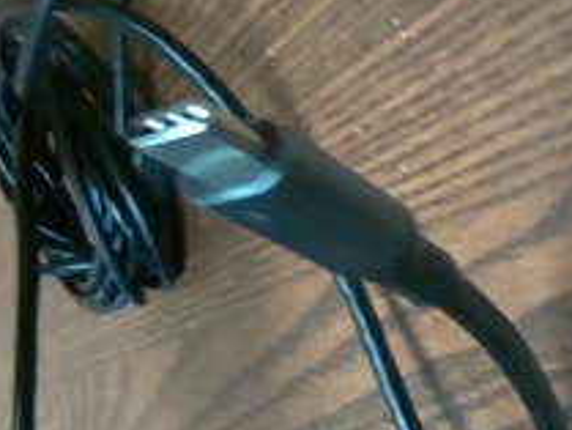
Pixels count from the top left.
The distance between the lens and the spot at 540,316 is 0.136 metres.
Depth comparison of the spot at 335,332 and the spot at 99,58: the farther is the spot at 99,58.
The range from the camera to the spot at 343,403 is 0.202 metres.
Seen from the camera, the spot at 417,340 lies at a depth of 0.167 metres.
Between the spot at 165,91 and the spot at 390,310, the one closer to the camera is the spot at 390,310.
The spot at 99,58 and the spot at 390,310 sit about 0.120 metres from each other.
